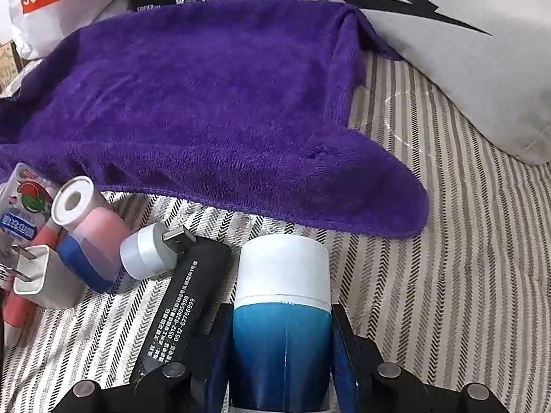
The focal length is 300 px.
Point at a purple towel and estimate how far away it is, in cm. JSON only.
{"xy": [197, 113], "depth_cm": 18.7}
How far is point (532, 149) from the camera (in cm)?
15.0
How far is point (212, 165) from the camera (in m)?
0.124
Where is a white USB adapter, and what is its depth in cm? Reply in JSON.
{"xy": [153, 250], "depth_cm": 12.2}
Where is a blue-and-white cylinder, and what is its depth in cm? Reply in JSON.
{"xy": [280, 334], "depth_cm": 8.7}
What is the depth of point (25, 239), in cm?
13.5
